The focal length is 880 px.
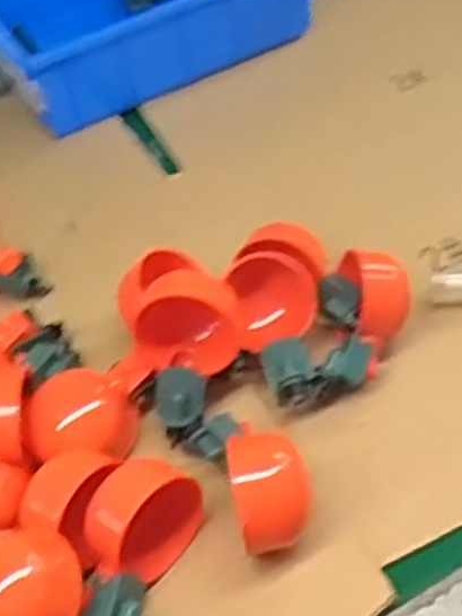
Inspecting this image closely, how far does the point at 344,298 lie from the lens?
0.563m

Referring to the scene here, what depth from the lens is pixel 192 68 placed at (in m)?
0.794

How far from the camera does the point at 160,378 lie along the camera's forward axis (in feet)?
1.754

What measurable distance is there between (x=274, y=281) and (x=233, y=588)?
0.615ft

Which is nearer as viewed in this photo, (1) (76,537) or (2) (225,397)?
(1) (76,537)

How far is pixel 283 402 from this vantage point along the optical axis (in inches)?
21.22

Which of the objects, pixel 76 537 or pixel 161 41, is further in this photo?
pixel 161 41

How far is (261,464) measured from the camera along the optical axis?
463 millimetres

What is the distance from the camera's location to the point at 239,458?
463mm

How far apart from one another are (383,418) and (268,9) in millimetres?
420

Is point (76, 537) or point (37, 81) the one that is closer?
point (76, 537)

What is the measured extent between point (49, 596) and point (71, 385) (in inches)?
5.33

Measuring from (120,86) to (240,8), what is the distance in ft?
0.417

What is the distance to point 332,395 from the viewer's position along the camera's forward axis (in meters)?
0.548

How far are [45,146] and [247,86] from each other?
0.194 meters

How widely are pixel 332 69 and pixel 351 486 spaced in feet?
1.457

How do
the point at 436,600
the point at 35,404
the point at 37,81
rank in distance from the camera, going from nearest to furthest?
the point at 436,600, the point at 35,404, the point at 37,81

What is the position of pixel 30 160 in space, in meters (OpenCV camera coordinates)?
(-0.175, -0.129, 0.776)

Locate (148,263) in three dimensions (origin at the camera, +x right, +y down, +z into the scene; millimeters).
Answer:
(-53, -29, 568)

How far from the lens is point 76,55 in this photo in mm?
740

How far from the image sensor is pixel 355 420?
54.4 cm

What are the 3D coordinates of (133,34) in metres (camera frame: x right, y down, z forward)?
(-0.083, -0.233, 0.742)

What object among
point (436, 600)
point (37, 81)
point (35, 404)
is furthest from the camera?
point (37, 81)
